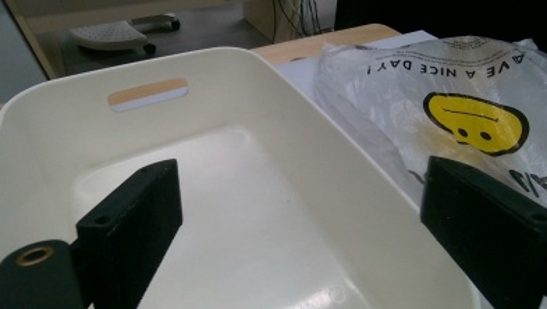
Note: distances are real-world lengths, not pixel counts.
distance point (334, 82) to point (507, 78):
20.7 cm.
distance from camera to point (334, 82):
41.5 cm.
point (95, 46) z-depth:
156.7 cm.
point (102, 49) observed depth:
157.6 cm.
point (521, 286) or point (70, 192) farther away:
Point (70, 192).
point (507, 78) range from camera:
37.0 cm.
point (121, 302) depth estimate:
6.6 cm.
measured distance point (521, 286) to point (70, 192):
30.7 cm.
